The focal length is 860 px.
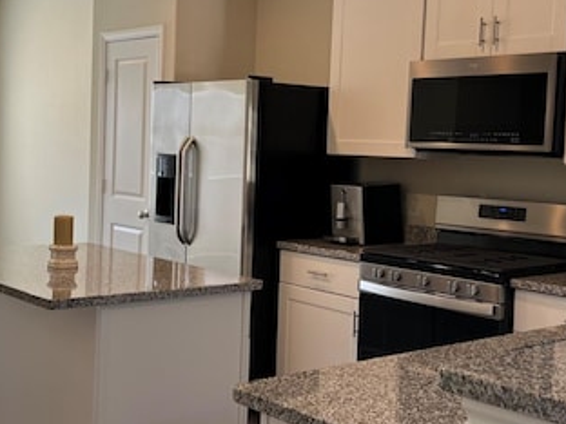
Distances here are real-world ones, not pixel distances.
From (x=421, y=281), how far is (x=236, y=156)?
118cm

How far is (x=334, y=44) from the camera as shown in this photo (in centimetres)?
433

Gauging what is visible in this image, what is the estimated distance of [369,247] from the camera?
413cm

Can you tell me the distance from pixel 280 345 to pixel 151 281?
64.0 inches

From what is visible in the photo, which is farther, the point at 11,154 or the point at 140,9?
the point at 11,154

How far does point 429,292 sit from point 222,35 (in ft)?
7.52

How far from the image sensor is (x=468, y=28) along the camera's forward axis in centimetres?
376

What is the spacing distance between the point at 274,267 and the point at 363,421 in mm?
2817

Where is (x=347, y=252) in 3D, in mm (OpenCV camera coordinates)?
(291, 185, 3957)

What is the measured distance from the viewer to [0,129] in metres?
8.09

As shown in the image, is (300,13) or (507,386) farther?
(300,13)

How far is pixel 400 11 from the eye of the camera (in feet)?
13.2

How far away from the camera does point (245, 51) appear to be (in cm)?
524

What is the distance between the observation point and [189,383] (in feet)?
9.38

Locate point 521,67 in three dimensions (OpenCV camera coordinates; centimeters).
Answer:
(96, -58, 352)

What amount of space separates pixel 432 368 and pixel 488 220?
2.24 meters

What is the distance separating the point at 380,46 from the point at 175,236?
147 centimetres

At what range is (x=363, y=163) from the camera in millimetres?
4685

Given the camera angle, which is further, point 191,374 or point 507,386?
point 191,374

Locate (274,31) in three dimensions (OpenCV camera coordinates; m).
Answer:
(-0.05, -1.08, 5.14)

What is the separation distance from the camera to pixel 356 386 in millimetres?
1688

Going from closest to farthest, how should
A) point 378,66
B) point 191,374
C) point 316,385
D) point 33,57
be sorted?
point 316,385 → point 191,374 → point 378,66 → point 33,57

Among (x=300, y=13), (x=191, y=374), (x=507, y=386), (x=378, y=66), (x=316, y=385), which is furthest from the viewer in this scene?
(x=300, y=13)
